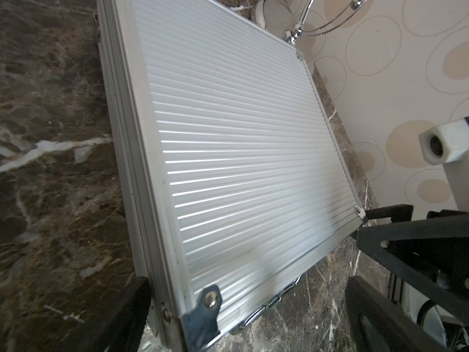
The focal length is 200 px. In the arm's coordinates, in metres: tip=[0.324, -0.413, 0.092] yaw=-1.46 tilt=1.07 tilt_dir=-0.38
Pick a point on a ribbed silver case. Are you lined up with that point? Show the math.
Ribbed silver case: at (238, 189)
Where the gripper would land if lowered straight down: (237, 286)
Offset right in the picture: about 0.000 m
Offset up in the picture: about 0.048 m
Picture right, in the arm's axes = (cos(yaw), sin(yaw)) = (cos(-1.46), sin(-1.46)) = (0.111, -0.994)
Picture up, in the arm's axes = (-sin(yaw), cos(yaw)) = (0.994, 0.111)
Move = offset right * picture right + offset up * picture up = 0.000 * (0.111, -0.994) + 0.048 * (0.994, 0.111) = (0.048, 0.005) m
Target = tip + move = (0.324, -0.413) + (0.048, 0.005) = (0.372, -0.408) m
Distance to move = sqrt(0.048^2 + 0.005^2) = 0.048 m
Lined up (within 0.02 m)? 0.048 >= 0.02, so no
